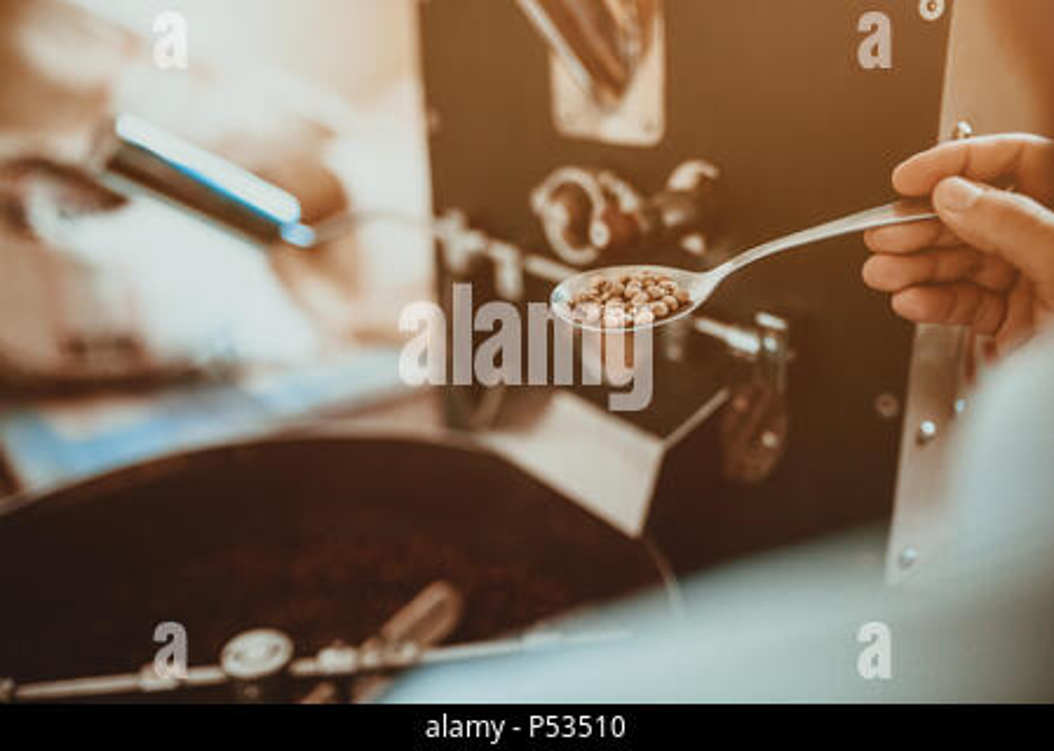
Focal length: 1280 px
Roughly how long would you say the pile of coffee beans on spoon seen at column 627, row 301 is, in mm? 44 millimeters.
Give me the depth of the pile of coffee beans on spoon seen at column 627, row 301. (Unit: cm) 49.0 centimeters.
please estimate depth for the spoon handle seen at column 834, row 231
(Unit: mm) 463 millimeters.
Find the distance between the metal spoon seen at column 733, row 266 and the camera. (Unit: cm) 48.8 centimeters.
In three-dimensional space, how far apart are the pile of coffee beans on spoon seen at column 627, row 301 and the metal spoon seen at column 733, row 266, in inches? 1.7 inches.
